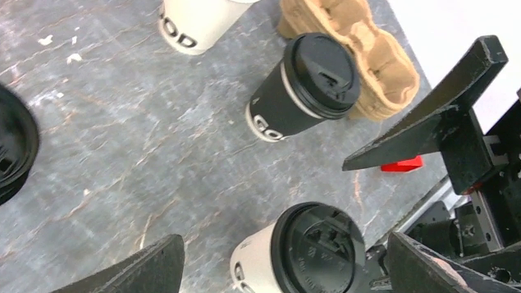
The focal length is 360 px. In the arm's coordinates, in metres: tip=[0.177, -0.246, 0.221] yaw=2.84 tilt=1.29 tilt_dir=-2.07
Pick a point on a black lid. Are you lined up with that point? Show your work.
Black lid: at (317, 246)
Going straight down, the gripper lands at: (152, 286)
Gap right in the image ~ 0.093 m
Gap up in the image ~ 0.026 m
Image right, in the arm's axes = (cos(yaw), sin(yaw)) = (cos(2.84), sin(2.84)) = (-0.955, 0.297)
Image up, in the arm's axes = (-sin(yaw), cos(yaw)) = (-0.297, -0.955)
Move = gap right * image right + gap up * image up = 0.093 * (-0.955, 0.297) + 0.026 * (-0.297, -0.955) = (-0.097, 0.003) m
New position = tip + move = (0.177, -0.246) + (-0.097, 0.003) = (0.080, -0.243) m
Length of the move = sqrt((-0.097)**2 + 0.003**2) = 0.097 m
Lined up (within 0.02 m)? 0.097 >= 0.02, so no
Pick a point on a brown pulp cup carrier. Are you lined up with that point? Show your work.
Brown pulp cup carrier: at (340, 18)
Going straight down, the gripper lands at: (152, 286)
Gap right in the image ~ 0.191 m
Gap up in the image ~ 0.364 m
Image right, in the arm's axes = (cos(yaw), sin(yaw)) = (cos(2.84), sin(2.84)) = (-0.955, 0.297)
Image up, in the arm's axes = (-sin(yaw), cos(yaw)) = (-0.297, -0.955)
Move = gap right * image right + gap up * image up = 0.191 * (-0.955, 0.297) + 0.364 * (-0.297, -0.955) = (-0.291, -0.291) m
New position = tip + move = (0.177, -0.246) + (-0.291, -0.291) = (-0.114, -0.537) m
Length of the move = sqrt((-0.291)**2 + (-0.291)**2) = 0.412 m
Lined up (within 0.02 m)? 0.412 >= 0.02, so no
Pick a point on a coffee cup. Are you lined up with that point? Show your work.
Coffee cup: at (308, 92)
Going straight down, the gripper lands at: (152, 286)
Gap right in the image ~ 0.090 m
Gap up in the image ~ 0.169 m
Image right, in the arm's axes = (cos(yaw), sin(yaw)) = (cos(2.84), sin(2.84)) = (-0.955, 0.297)
Image up, in the arm's axes = (-sin(yaw), cos(yaw)) = (-0.297, -0.955)
Move = gap right * image right + gap up * image up = 0.090 * (-0.955, 0.297) + 0.169 * (-0.297, -0.955) = (-0.136, -0.135) m
New position = tip + move = (0.177, -0.246) + (-0.136, -0.135) = (0.041, -0.381) m
Length of the move = sqrt((-0.136)**2 + (-0.135)**2) = 0.192 m
Lined up (within 0.02 m)? 0.192 >= 0.02, so no
